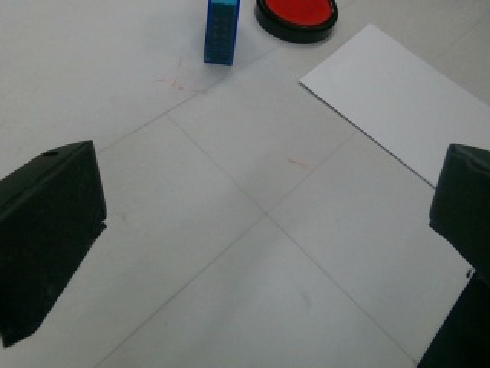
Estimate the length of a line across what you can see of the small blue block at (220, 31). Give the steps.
Actual size ≈ 2.0 cm
Opposite edges: (205, 30), (235, 33)
Size in pixels = √((235 - 205)² + (33 - 30)²) = 30 px
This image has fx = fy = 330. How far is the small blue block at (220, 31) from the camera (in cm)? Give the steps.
Distance = focal length · actual size / size in pixels = 330 · 2.0 / 30 = 22.0 cm
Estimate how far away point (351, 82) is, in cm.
25.0
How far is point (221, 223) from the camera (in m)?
0.182
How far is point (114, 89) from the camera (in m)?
0.215
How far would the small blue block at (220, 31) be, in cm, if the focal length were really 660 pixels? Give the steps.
Distance = focal length · actual size / size in pixels = 660 · 2.0 / 30 = 44.0 cm
